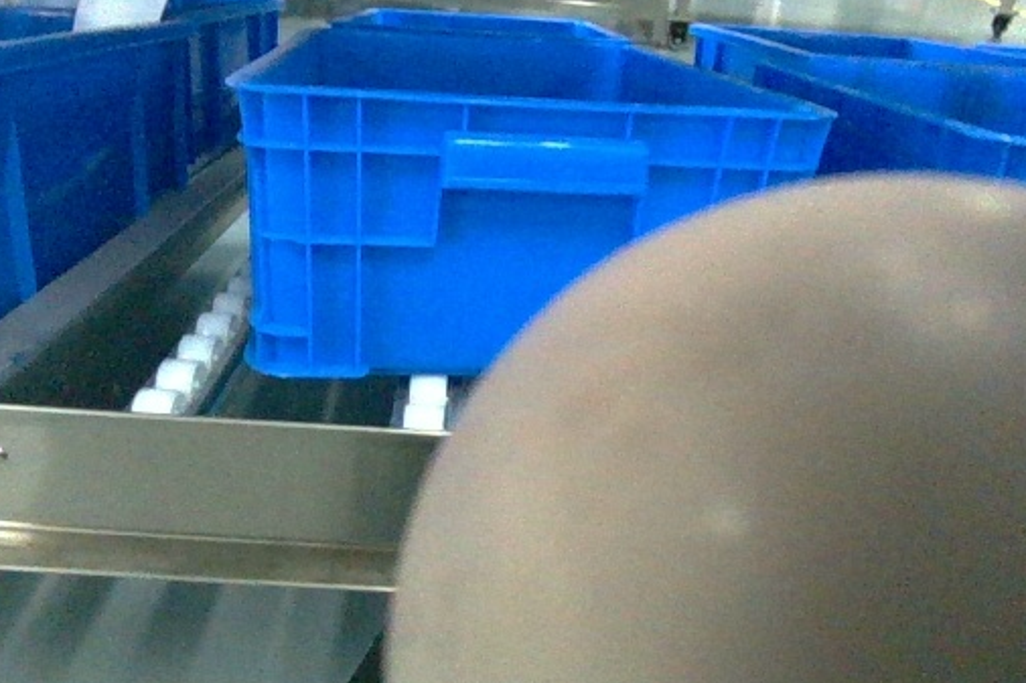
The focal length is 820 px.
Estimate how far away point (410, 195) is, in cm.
41.2
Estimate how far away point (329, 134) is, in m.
0.395
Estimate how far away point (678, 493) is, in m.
0.060
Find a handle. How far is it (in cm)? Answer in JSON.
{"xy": [483, 161], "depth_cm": 39.8}
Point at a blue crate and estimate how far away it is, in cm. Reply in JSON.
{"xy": [443, 177], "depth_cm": 40.3}
